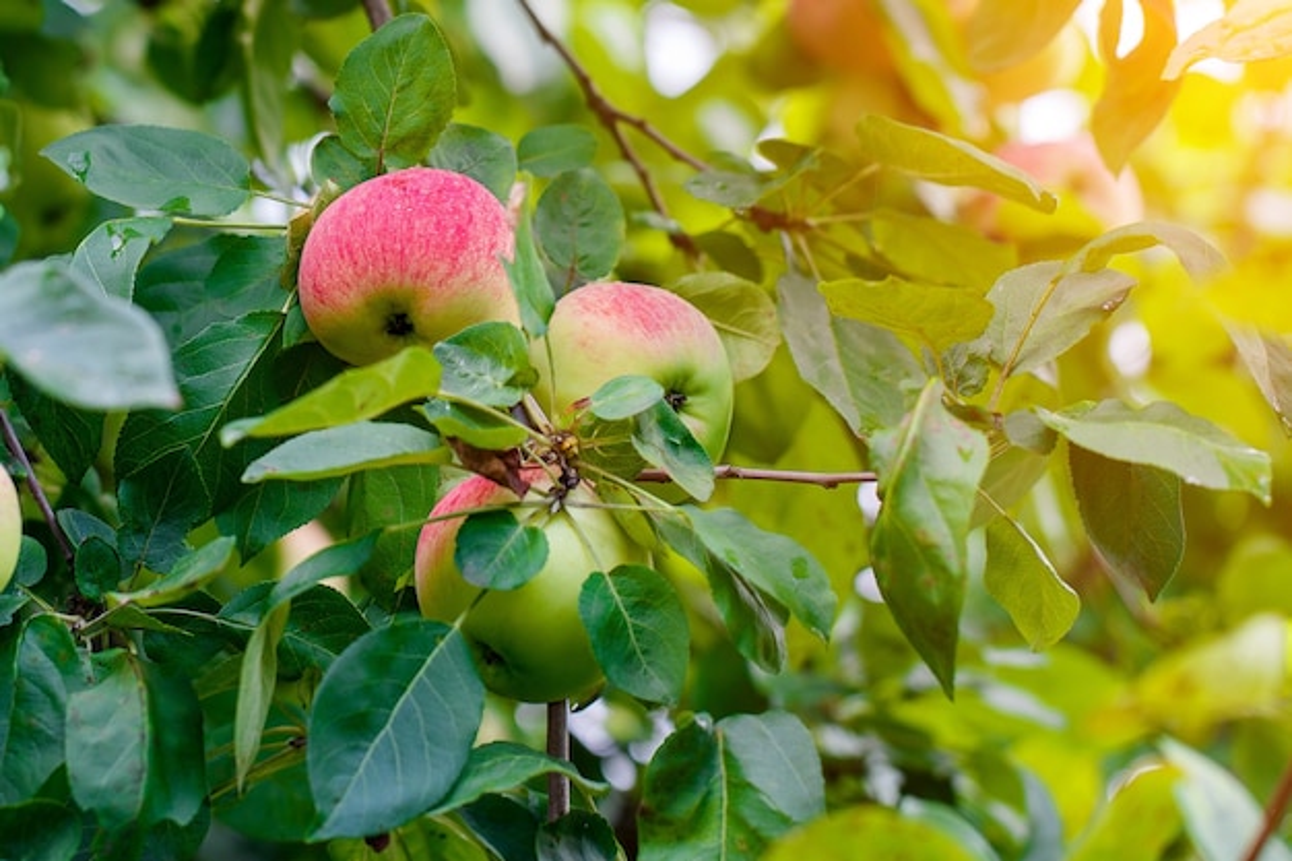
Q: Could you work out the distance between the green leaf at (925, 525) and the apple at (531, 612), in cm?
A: 12.7 cm
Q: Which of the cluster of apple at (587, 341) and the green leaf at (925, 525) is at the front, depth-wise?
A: The green leaf
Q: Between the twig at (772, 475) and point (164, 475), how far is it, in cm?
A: 19.6 cm
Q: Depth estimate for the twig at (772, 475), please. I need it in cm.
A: 66.1 cm
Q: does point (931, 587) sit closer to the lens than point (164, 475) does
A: Yes
